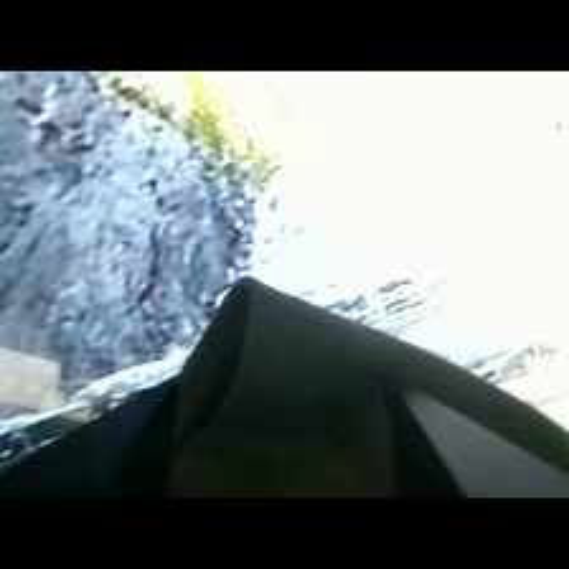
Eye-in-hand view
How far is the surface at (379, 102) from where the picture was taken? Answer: approximately 19.7 centimetres
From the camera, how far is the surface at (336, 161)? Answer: approximately 19.8 centimetres
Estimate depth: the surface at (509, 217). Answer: approximately 20.7 centimetres
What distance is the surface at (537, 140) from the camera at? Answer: approximately 20.3 centimetres
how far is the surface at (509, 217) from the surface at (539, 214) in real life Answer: approximately 1.1 centimetres
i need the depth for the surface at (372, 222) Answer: approximately 20.3 centimetres
